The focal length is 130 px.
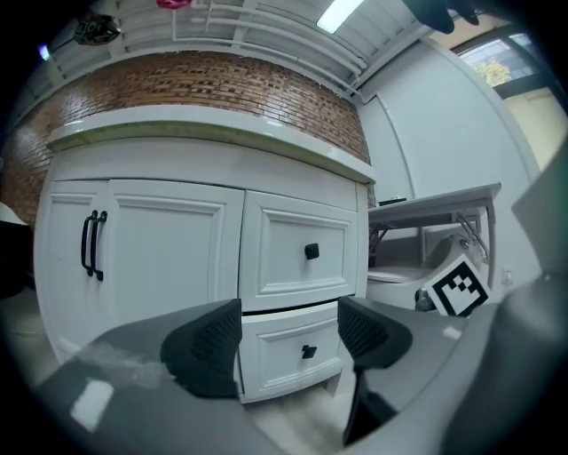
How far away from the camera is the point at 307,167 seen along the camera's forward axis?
0.294 m

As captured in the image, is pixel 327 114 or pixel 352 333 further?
pixel 327 114

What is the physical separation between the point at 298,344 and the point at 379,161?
1521 mm

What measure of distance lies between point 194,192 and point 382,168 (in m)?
1.467

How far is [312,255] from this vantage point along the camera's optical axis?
0.261m

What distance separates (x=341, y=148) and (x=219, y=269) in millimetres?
1251

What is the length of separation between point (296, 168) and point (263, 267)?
0.219 metres

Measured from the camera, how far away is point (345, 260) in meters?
0.314

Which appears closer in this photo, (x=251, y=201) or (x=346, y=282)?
(x=251, y=201)

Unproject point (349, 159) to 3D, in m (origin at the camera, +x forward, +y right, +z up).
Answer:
(0.306, 0.164, 0.180)

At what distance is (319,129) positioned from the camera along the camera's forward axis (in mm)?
942

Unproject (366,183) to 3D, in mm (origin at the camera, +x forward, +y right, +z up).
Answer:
(359, 246, 137)

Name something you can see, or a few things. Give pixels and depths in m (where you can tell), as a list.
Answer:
- small black knob [307,351]: 0.228 m
- pale bench [222,131]: 0.203 m
- double doors [133,259]
- brick wall [213,83]

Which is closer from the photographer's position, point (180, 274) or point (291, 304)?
point (180, 274)

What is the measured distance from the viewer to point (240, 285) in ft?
0.710

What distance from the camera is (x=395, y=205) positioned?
0.466 m

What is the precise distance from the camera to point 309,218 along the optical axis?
0.279 metres

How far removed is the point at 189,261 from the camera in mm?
190
